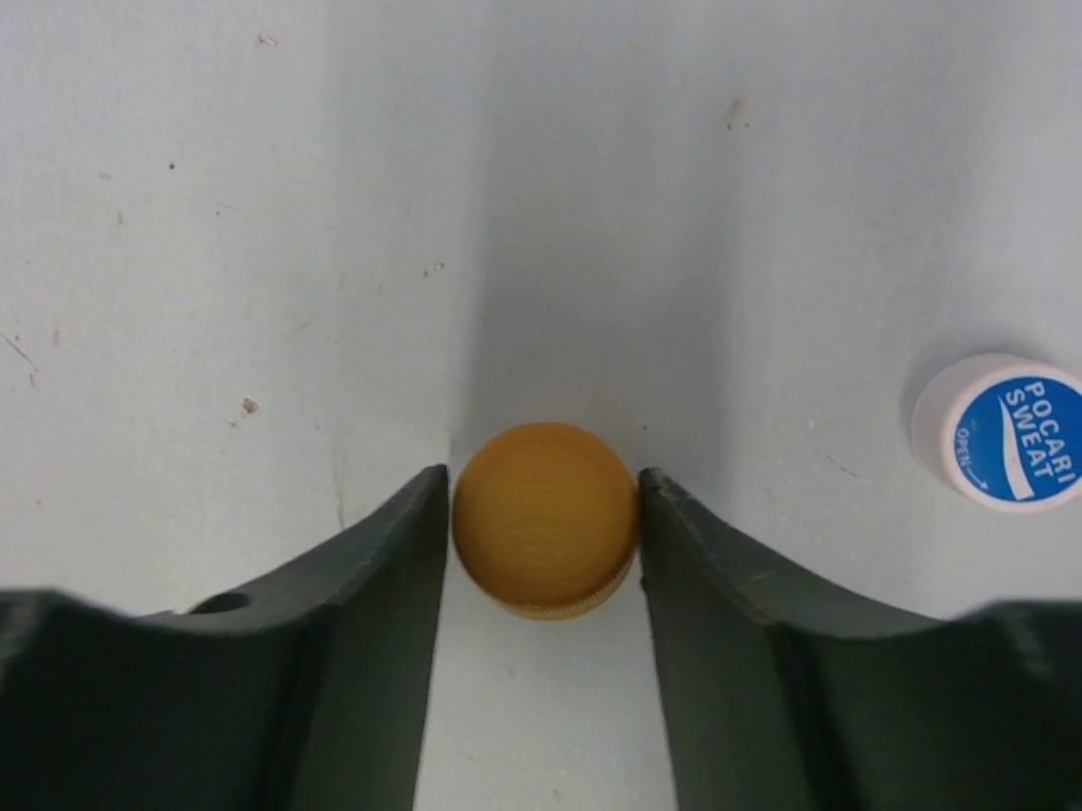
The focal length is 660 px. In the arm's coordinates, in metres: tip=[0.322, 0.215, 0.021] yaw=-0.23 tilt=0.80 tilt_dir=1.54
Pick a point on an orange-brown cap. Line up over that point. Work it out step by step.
Orange-brown cap: at (546, 517)
Going straight down, the gripper lands at: (543, 484)
Offset right in the picture ≈ 0.005 m
Offset up in the picture ≈ -0.002 m
Picture right, in the arm's axes = (cos(yaw), sin(yaw)) = (cos(-0.23), sin(-0.23)) = (0.974, -0.228)
Picture up, in the arm's axes = (-sin(yaw), cos(yaw)) = (0.228, 0.974)
Move = offset right * picture right + offset up * picture up = 0.005 * (0.974, -0.228) + (-0.002) * (0.228, 0.974) = (0.004, -0.003) m
New position = tip + move = (0.322, 0.215) + (0.004, -0.003) = (0.326, 0.212) m
Distance to move = sqrt(0.004^2 + (-0.003)^2) = 0.005 m
Lined up to begin with (within 0.02 m)? 0.005 < 0.02, so yes
